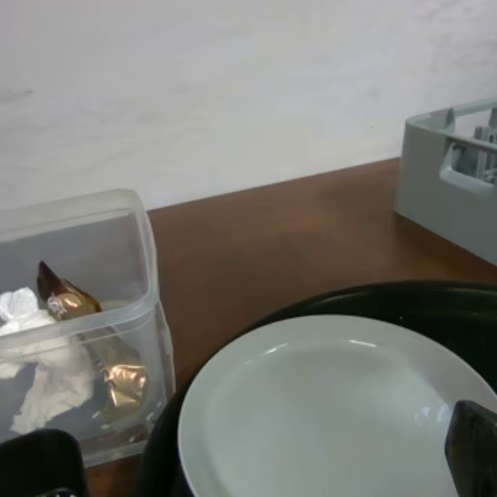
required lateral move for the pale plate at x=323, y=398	right
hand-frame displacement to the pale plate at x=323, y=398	right: 0.067 m, down: 0.146 m, forward: 0.170 m
